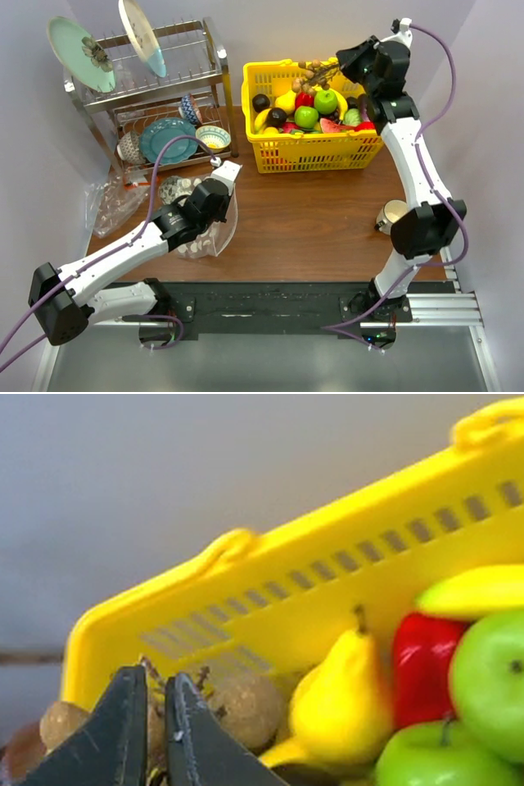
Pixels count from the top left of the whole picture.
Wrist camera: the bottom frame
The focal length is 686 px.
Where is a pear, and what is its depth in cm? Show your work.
Position in the image: (346, 705)
Edges: (307, 753), (381, 670)
Apparent span = √((381 − 307)² + (753 − 670)²) = 111 px
True span ≈ 7.3 cm
Distance from the camera = focal length × true span / apparent span = 686 × 7.3 / 111 = 45.1 cm
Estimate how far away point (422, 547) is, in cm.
39.3
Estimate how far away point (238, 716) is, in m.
0.49
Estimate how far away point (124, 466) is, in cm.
44.8
